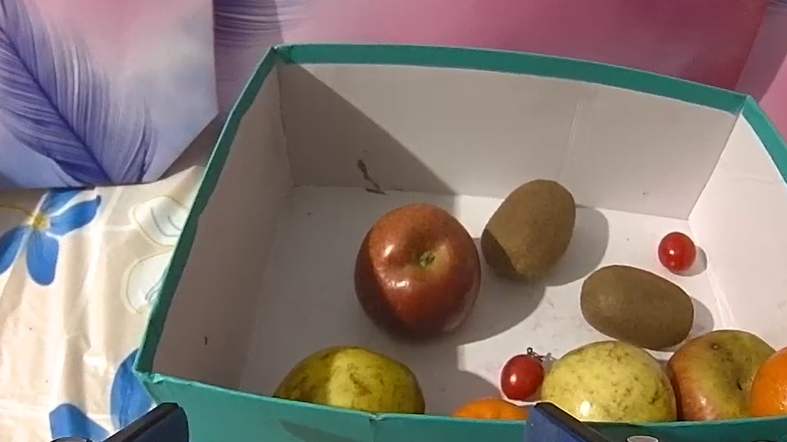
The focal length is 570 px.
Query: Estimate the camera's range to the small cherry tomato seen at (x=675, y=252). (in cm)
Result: 30.7
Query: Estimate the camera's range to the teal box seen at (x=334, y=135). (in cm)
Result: 33.7
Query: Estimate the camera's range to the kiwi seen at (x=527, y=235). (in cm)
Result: 29.4
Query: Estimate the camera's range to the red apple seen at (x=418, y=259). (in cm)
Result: 26.9
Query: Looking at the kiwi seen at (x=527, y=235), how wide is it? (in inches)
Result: 1.8
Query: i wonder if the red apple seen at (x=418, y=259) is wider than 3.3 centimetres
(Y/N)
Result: Y.
